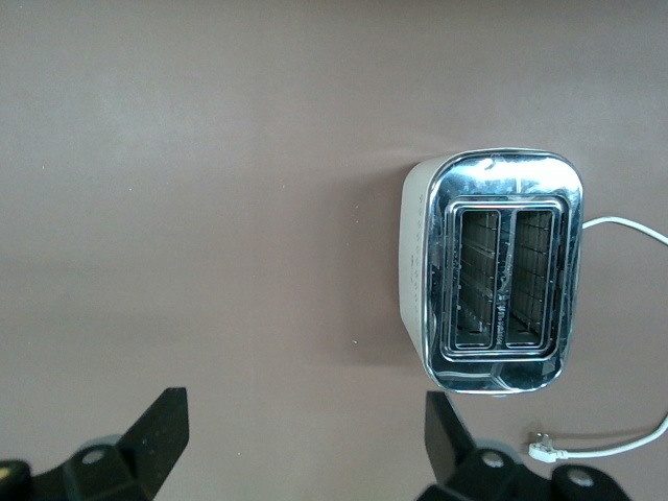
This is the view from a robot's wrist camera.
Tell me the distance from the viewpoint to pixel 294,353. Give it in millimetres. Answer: It's roughly 600 millimetres from the lens.
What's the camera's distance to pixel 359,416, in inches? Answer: I'd estimate 24.4 inches.
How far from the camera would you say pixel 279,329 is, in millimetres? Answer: 593 millimetres from the camera.
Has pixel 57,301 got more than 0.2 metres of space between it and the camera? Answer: yes
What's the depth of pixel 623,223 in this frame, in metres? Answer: 0.567 metres, roughly.
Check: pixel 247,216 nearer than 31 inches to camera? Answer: yes
